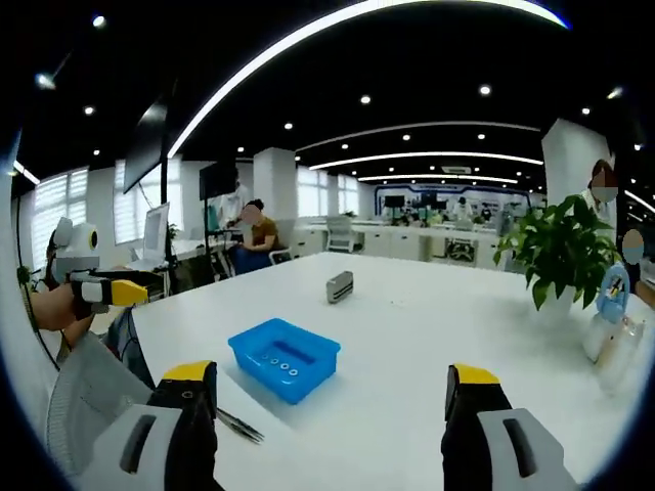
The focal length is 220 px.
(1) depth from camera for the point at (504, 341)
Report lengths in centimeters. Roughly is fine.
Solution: 34 cm
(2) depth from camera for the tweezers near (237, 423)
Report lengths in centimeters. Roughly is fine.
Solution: 21 cm
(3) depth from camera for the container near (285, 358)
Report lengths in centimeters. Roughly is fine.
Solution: 37 cm
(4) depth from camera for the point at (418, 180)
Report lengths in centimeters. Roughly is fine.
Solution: 515 cm
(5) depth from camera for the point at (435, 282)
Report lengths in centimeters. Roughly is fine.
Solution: 74 cm
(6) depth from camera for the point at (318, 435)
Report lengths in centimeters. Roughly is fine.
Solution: 21 cm
